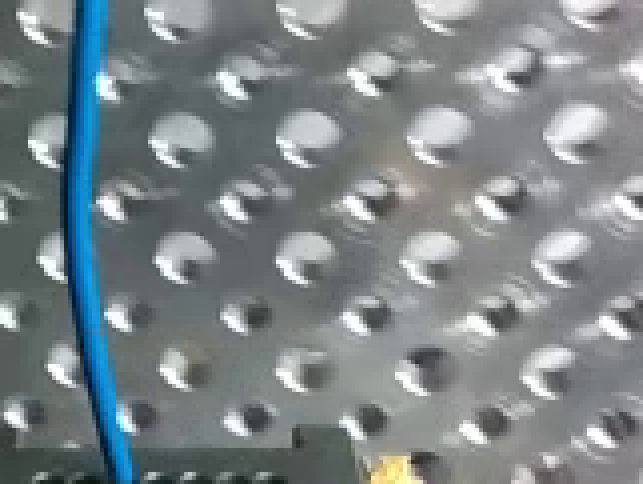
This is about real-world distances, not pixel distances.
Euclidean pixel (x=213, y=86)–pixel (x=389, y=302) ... 4.5 centimetres.
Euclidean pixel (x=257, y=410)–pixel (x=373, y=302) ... 2.9 centimetres.
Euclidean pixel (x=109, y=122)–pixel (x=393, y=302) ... 5.5 centimetres.
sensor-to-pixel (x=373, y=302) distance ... 20.0 centimetres.
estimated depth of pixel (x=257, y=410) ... 20.9 centimetres.
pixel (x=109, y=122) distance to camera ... 19.1 centimetres.
